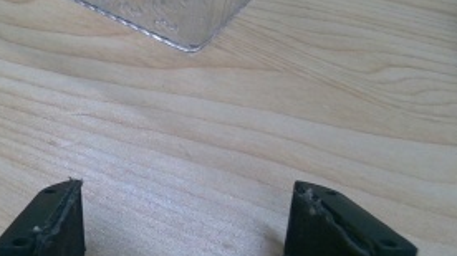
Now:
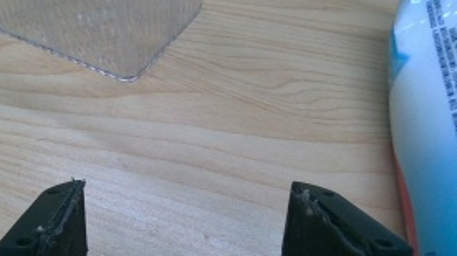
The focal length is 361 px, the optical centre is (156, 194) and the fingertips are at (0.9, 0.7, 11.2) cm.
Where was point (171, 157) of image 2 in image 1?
[246, 148]
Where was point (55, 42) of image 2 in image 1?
out of view
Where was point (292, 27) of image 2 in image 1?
[386, 2]
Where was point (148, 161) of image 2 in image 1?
[218, 150]
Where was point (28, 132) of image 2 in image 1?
[67, 104]
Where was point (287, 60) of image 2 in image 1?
[382, 40]
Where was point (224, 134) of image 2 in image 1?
[310, 125]
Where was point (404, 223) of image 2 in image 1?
out of view
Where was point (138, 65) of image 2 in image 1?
[203, 33]
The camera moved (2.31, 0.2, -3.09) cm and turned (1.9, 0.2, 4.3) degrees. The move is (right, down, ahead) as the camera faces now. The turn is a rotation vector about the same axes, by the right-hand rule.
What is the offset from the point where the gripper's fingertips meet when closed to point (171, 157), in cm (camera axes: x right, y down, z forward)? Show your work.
Match in image 1: (246, 148)
Lens distortion: small
Corrected for the turn = (246, 148) rotated by (-1.9, -0.2, -4.3) degrees = (241, 154)
Shift in x = 241 − 171 = 70 px
Pixels from centre = 241 − 156 = 85 px
Depth = (focal length × move right − pixels from centre × move ahead) / shift = (361 × 2.31 − 85 × (-3.09)) / 70 = (833.91 − (-262.65)) / 70 = 1096.56 / 70 = 15.7 cm
Right of the camera = (x − centre x) × depth / focal length = (171 − 156) × 15.7 / 361 = 0.7 cm
Down from the camera = (y − centre y) × depth / focal length = (157 − 194) × 15.7 / 361 = -1.6 cm
Offset = (right, down, depth) − fingertips = (0.7, -1.6, 15.7) − (0.9, 0.7, 11.2) = (-0.2, -2.3, 4.5) cm
Is that point where the fingertips would close? no
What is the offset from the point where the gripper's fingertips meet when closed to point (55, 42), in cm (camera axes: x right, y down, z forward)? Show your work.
Match in image 1: out of view, so can't triangulate
Estimated depth ≈ 18.5 cm
Right of the camera = (x − centre x) × depth / focal length = (55 − 156) × 18.5 / 361 = -5.2 cm
Down from the camera = (y − centre y) × depth / focal length = (42 − 194) × 18.5 / 361 = -7.8 cm
Offset = (right, down, depth) − fingertips = (-5.2, -7.8, 18.5) − (0.9, 0.7, 11.2) = (-6.1, -8.5, 7.3) cm
Is that point where the fingertips would close? no
